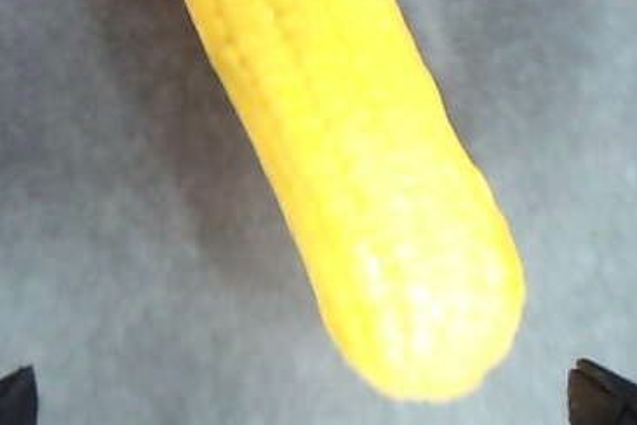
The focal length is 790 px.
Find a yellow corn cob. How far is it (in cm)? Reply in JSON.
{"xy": [336, 108], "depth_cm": 15.4}
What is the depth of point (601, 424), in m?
0.12
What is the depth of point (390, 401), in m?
0.21
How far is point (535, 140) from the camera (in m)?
0.21
